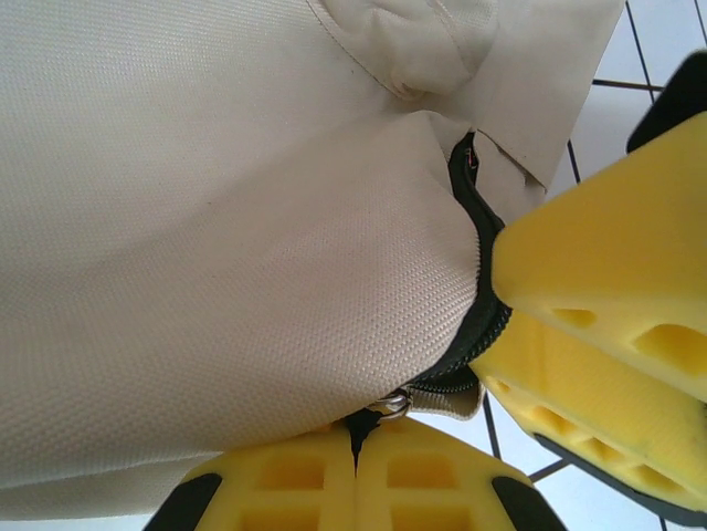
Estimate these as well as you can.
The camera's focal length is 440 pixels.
the spot at x=535, y=357 depth from viewpoint = 3.9 inches
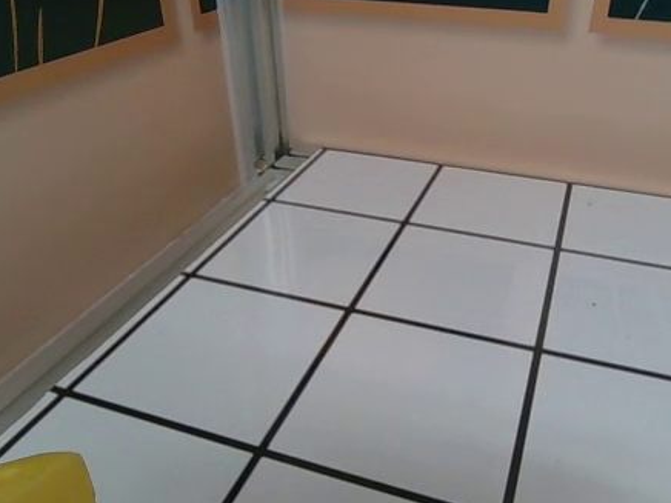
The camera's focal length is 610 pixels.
the spot at x=445, y=60 depth from viewpoint = 18.8 inches
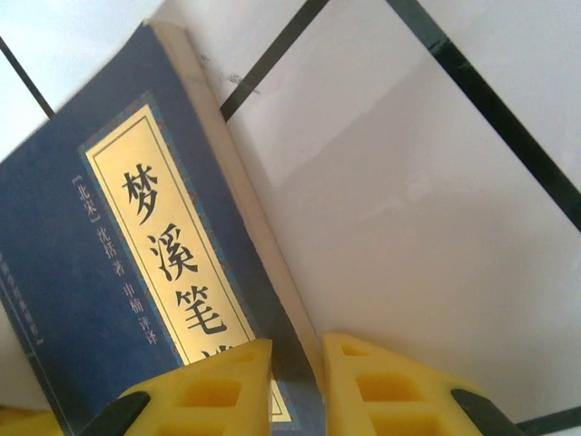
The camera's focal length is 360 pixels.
the spot at x=342, y=229 depth from viewpoint = 3.4 inches
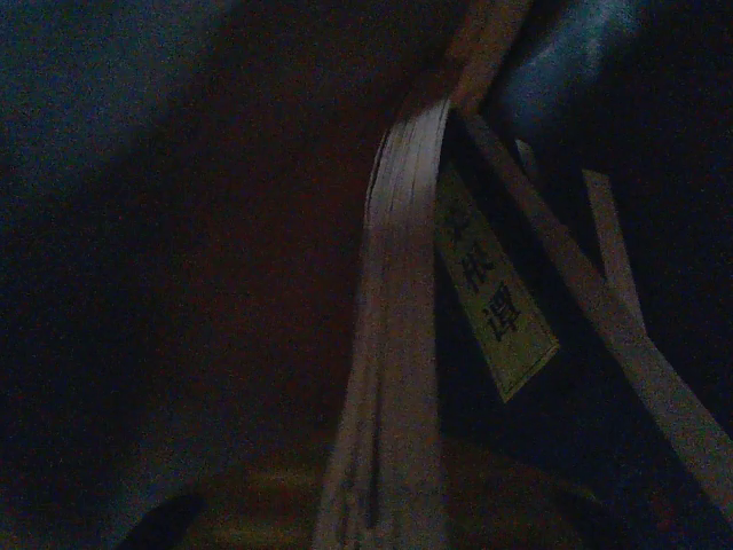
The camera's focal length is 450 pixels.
the spot at x=171, y=524 depth from viewpoint = 2.3 inches
